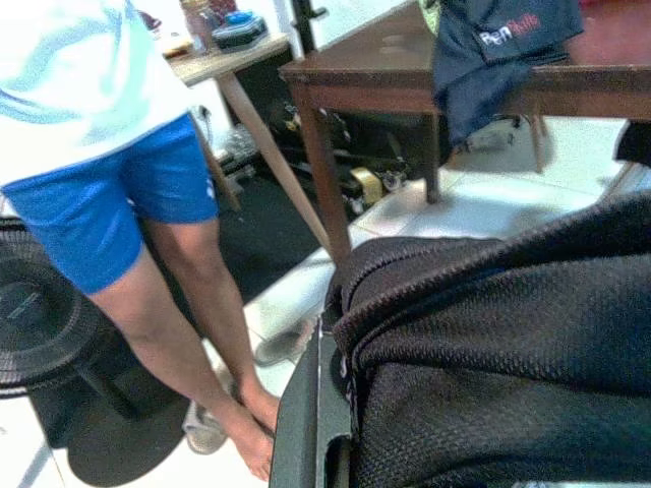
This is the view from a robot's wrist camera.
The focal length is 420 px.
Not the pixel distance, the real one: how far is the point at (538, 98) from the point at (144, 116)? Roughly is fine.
approximately 58 cm
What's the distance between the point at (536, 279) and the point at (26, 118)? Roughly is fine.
approximately 65 cm
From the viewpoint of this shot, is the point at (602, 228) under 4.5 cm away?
no
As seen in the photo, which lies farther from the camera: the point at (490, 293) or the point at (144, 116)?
the point at (144, 116)
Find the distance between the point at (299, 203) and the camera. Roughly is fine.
approximately 124 cm
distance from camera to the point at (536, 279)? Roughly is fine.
approximately 6 cm
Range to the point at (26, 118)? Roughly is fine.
approximately 53 cm
